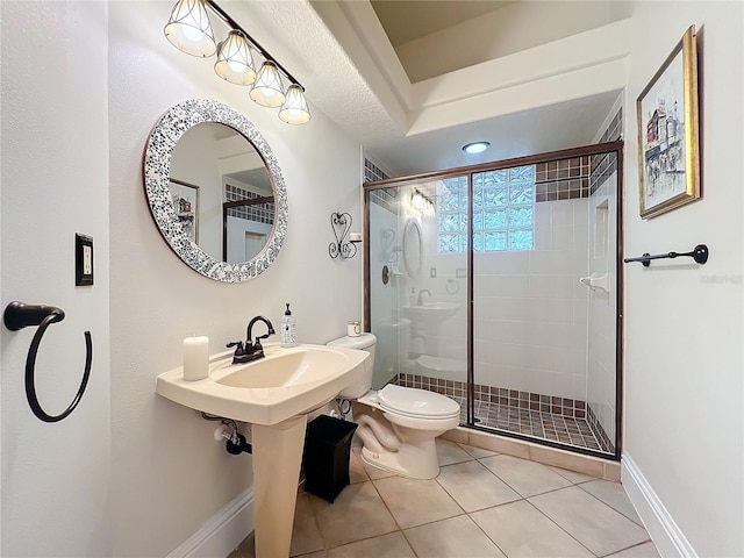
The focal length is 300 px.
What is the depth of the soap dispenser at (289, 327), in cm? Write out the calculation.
Endpoints: (288, 302), (288, 346)
True size: about 21.6 cm
Apparent size = 346 - 302 = 44 px
Distance from the camera = focal length * true size / apparent size = 300 * 21.6 / 44 = 147.3 cm
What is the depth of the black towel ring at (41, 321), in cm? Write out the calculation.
Endpoints: (19, 301), (57, 422)
True size: about 21.4 cm
Apparent size = sqrt((57 - 19)^2 + (422 - 301)^2) = 127 px
Distance from the camera = focal length * true size / apparent size = 300 * 21.4 / 127 = 50.6 cm
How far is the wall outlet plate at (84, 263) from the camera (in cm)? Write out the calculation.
Endpoints: (84, 234), (84, 287)
True size: about 12.9 cm
Apparent size = 287 - 234 = 53 px
Distance from the camera = focal length * true size / apparent size = 300 * 12.9 / 53 = 73.0 cm
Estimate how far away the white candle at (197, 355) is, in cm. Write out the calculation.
Endpoints: (196, 336), (196, 380)
True size: about 15.1 cm
Apparent size = 380 - 336 = 44 px
Distance from the camera = focal length * true size / apparent size = 300 * 15.1 / 44 = 103.0 cm
